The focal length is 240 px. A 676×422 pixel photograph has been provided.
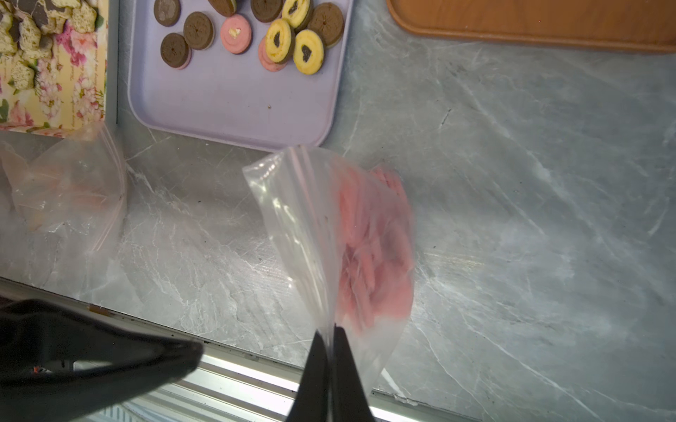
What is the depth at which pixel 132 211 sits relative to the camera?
27.9 cm

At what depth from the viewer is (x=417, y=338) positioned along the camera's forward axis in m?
0.216

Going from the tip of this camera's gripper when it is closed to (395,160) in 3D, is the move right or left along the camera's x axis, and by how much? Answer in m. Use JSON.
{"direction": "right", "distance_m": 0.056}

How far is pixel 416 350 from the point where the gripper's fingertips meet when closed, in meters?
0.162

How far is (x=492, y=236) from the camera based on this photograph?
0.195 metres

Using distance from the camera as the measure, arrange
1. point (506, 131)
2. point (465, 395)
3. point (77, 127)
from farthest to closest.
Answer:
point (77, 127) → point (465, 395) → point (506, 131)

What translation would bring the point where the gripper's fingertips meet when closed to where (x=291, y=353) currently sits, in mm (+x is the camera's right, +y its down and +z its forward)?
(-41, 93, 152)

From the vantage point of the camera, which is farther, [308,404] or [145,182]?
[145,182]

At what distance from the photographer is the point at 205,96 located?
0.796 feet

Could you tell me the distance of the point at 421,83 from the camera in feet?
0.649

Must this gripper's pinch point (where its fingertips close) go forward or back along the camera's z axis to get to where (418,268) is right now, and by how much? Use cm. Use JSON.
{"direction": "forward", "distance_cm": 11.5}

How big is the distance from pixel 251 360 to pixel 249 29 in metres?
0.314

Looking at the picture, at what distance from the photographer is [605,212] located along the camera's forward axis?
6.95 inches

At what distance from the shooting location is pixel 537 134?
182 mm

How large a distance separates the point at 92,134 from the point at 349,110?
0.871 feet

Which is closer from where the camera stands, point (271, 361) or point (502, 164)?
point (502, 164)

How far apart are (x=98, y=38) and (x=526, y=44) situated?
16.64 inches

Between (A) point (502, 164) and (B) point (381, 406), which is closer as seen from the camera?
(A) point (502, 164)

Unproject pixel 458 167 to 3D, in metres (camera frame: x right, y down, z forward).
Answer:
(0.107, -0.029, 0.197)

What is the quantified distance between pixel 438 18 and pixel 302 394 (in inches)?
9.58

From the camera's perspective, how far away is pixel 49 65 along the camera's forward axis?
0.284 meters

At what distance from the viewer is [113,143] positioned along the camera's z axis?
0.259 meters

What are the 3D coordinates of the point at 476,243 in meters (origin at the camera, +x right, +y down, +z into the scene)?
(0.122, 0.030, 0.199)

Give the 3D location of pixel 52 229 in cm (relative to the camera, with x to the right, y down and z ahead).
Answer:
(-35.3, 2.8, 30.0)

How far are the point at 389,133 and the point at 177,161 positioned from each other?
0.225 metres

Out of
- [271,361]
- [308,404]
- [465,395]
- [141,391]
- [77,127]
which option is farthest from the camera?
[77,127]

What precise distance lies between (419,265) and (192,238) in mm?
238
